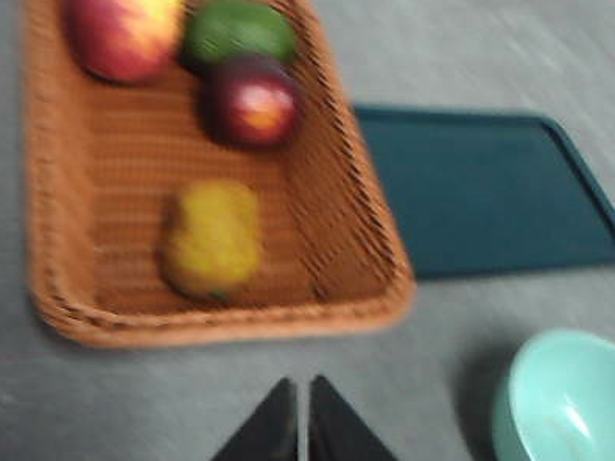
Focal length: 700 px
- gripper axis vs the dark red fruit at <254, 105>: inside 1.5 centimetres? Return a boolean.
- false
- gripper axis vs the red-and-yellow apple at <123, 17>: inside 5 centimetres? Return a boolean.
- false
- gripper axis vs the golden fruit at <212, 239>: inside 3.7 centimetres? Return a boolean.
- false
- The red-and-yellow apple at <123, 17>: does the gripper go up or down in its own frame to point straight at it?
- It's up in the gripper's frame.
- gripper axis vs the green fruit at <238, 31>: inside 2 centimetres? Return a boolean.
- false
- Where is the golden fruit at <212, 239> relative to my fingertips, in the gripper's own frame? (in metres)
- Shift 0.049 metres left, 0.064 metres down and 0.240 metres forward.
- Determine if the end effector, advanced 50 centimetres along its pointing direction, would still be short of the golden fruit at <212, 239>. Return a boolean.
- false
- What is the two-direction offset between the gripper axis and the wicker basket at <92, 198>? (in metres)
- Go 0.124 metres left and 0.057 metres down.
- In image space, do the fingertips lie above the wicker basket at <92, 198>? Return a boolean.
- False.
